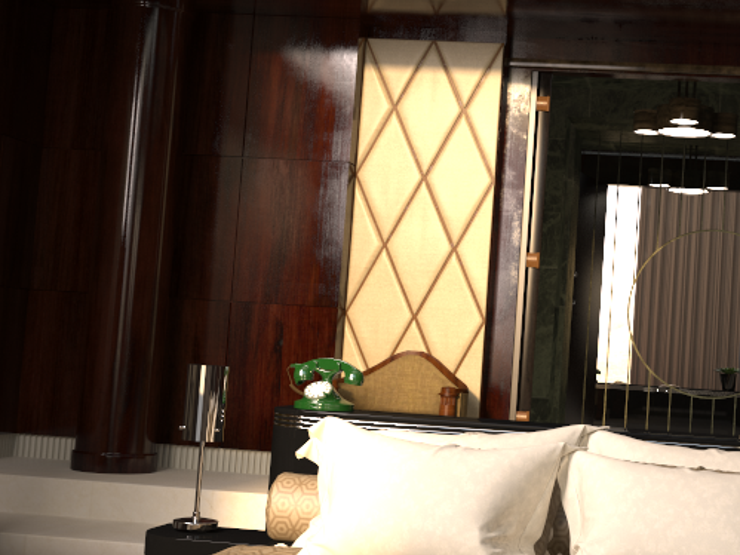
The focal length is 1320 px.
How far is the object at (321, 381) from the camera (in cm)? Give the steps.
Endpoints: (289, 378), (364, 378)
Actual size ≈ 19.3 cm
Size in pixels = 364 − 289 = 75 px
Distance = focal length × actual size ÷ size in pixels = 1320 × 19.3 ÷ 75 = 339.7 cm
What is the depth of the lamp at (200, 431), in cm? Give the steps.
Endpoints: (207, 365), (195, 531)
Actual size ≈ 39.9 cm
Size in pixels = √((207 − 195)² + (531 − 365)²) = 166 px
Distance = focal length × actual size ÷ size in pixels = 1320 × 39.9 ÷ 166 = 317.3 cm
